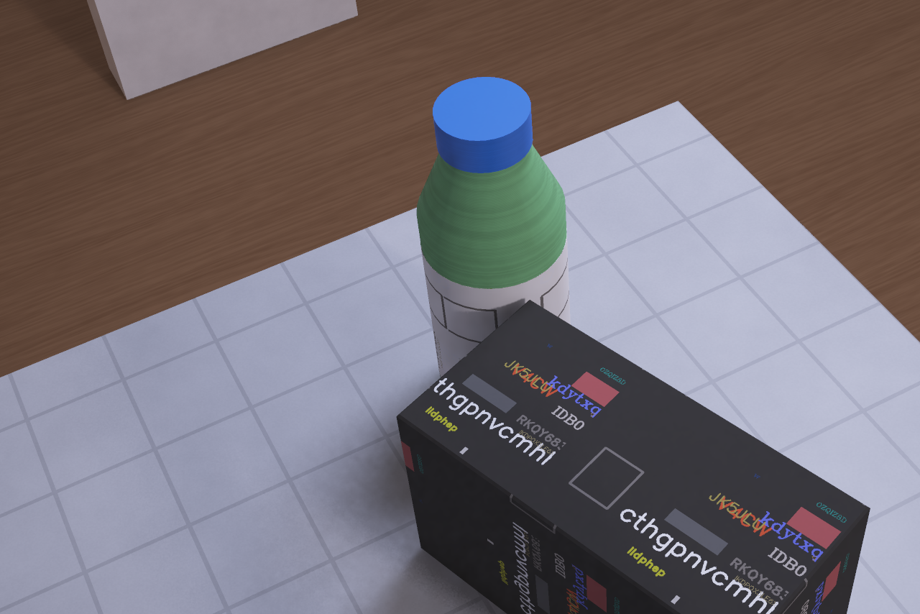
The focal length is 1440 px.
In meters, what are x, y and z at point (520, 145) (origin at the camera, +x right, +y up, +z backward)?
(0.018, 0.049, -0.435)

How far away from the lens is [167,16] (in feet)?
5.535

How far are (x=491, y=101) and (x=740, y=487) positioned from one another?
0.137m

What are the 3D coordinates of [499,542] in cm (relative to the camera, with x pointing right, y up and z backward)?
(1.2, -7.2, -43.9)

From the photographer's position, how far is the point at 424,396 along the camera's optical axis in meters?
0.440

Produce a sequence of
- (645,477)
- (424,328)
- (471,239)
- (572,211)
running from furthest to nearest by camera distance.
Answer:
(572,211) > (424,328) > (471,239) > (645,477)

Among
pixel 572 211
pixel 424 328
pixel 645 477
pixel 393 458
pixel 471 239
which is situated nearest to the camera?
pixel 645 477

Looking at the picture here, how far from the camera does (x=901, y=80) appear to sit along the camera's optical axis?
164.8cm

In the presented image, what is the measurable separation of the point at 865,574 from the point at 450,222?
0.179 m

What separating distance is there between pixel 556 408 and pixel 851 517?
0.091 metres

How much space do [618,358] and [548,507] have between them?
0.059 metres

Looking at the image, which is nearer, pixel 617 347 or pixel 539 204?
pixel 539 204

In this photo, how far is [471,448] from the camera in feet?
1.396

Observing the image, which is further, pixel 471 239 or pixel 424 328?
pixel 424 328

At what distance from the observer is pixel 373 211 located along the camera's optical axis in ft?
5.165

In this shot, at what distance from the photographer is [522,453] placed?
1.387 ft

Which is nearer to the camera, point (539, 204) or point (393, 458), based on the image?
point (539, 204)

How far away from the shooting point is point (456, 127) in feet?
1.416

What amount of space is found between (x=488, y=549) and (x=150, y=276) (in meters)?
1.144

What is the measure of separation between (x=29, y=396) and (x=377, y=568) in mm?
162

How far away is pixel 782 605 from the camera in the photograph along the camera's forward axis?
0.382m

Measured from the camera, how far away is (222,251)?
5.092ft

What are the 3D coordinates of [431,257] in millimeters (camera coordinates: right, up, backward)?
(-9, 16, -464)
